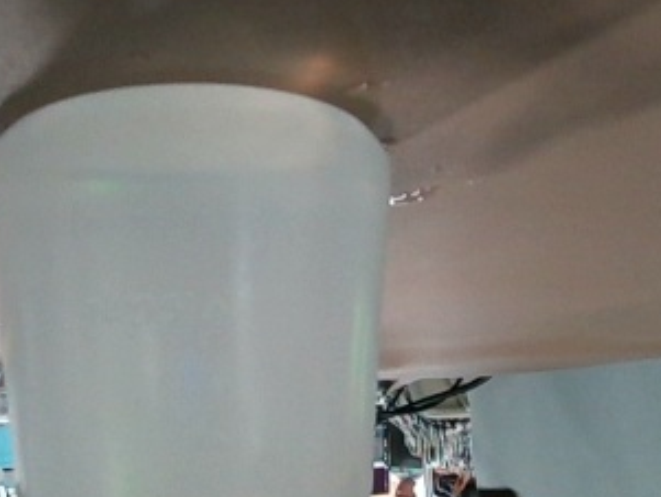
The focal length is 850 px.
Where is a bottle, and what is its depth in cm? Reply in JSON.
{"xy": [192, 368], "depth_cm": 12.1}
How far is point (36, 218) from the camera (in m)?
0.130
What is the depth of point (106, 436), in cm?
12.2
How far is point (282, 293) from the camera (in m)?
0.126
